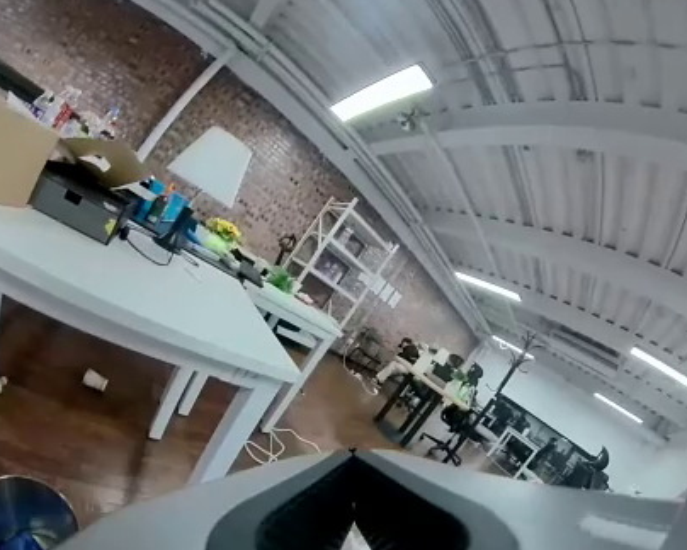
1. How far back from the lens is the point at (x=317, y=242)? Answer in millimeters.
Around 3625 millimeters.
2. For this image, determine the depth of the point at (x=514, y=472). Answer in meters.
Around 3.520 meters.
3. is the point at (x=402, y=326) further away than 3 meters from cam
Yep.
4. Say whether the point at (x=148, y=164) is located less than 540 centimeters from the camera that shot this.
Yep.
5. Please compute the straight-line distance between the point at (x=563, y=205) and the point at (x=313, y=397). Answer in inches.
Around 126.3 inches.
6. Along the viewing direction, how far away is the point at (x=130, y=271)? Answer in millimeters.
Around 380 millimeters.
